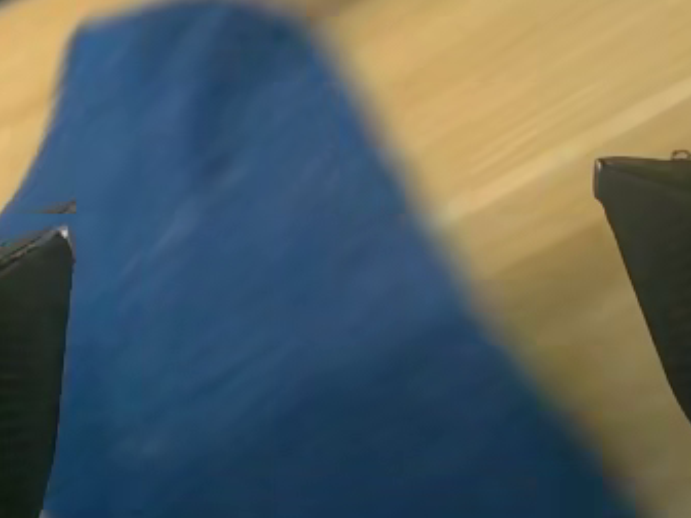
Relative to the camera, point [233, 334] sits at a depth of 0.16 m.
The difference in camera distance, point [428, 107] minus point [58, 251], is 0.07 m.
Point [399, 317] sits 0.16 m from the camera.
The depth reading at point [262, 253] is 0.16 m.
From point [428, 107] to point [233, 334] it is 0.06 m.
